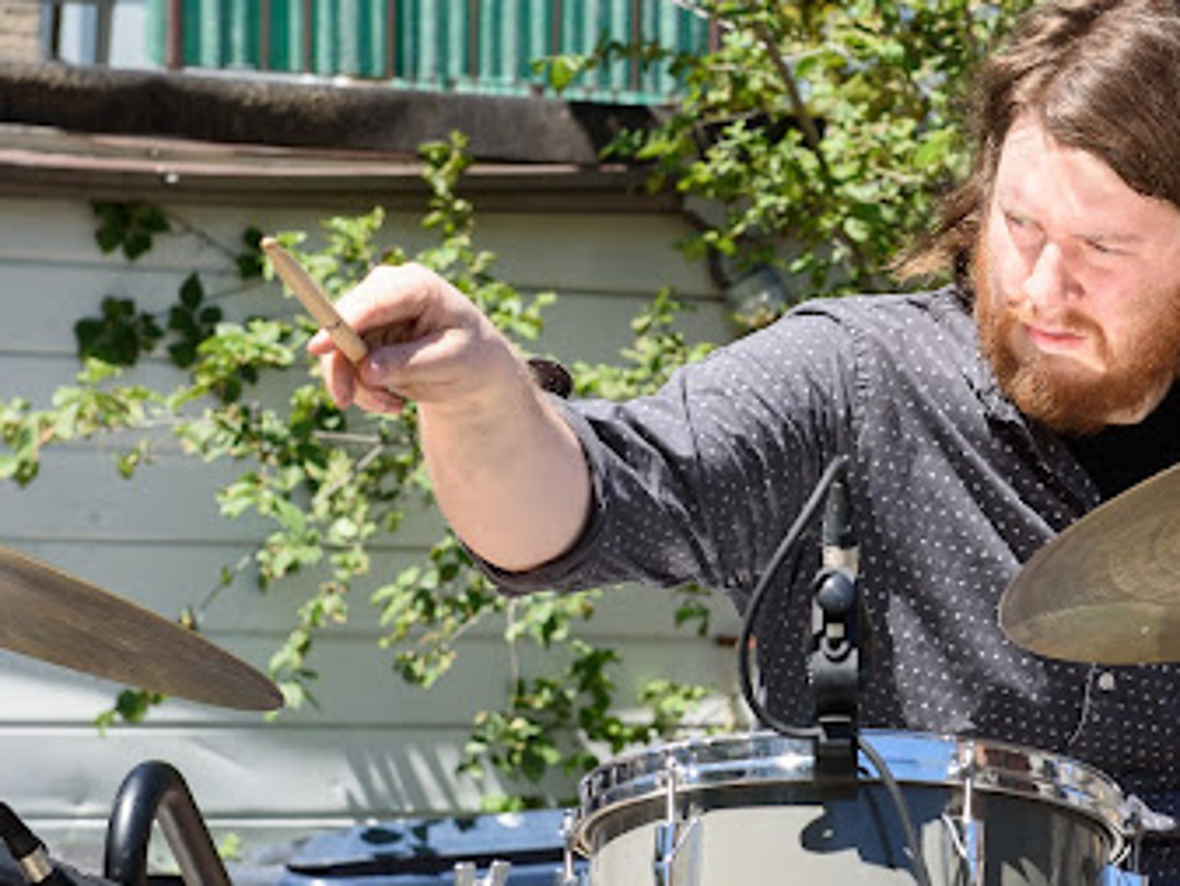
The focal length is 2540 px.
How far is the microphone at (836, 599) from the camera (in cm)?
199.4
